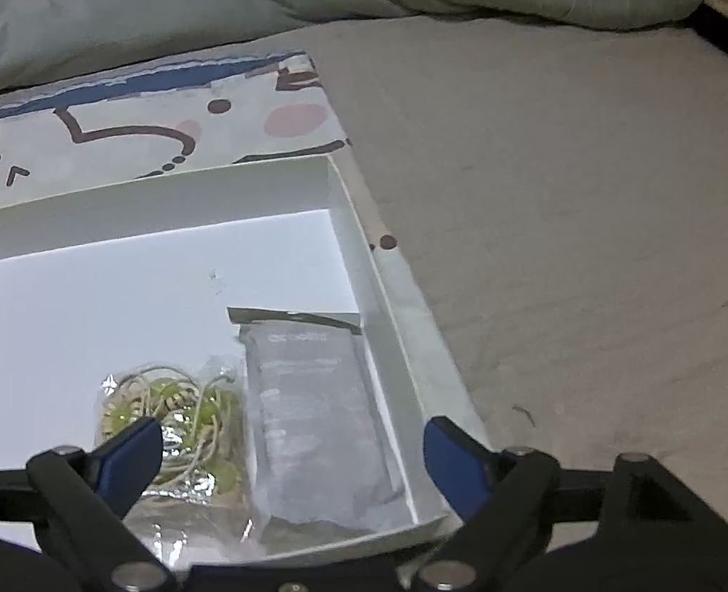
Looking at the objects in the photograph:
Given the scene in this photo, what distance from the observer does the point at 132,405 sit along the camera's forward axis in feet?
0.836

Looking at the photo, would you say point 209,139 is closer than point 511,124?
Yes

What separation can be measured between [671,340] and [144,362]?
375 mm

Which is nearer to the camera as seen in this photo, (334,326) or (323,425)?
(323,425)

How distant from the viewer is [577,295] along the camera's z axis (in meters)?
0.381

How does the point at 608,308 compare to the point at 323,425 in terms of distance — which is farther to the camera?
the point at 608,308

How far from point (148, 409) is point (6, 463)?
10.6 cm

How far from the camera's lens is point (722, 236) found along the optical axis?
1.439 feet

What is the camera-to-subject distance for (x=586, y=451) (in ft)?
0.969

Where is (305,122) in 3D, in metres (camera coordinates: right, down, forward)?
(-0.052, -0.162, 0.472)

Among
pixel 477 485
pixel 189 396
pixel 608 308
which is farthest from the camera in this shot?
pixel 608 308

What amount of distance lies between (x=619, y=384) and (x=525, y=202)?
0.191 metres

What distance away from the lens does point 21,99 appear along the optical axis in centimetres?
56.2

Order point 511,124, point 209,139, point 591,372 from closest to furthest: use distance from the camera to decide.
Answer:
point 591,372, point 209,139, point 511,124

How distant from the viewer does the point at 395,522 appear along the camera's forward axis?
0.242 m

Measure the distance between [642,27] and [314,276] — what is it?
85.7cm

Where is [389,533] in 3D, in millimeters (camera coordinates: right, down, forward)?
(12, 97, 201)

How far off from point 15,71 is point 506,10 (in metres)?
0.756

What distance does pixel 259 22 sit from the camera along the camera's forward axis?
65.1 cm

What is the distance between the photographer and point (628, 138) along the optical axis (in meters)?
0.540

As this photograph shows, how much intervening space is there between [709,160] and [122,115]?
0.676 m

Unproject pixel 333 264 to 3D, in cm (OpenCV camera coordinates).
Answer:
(-2.1, -2.2, 36.9)

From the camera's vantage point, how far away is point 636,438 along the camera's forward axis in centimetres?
30.1
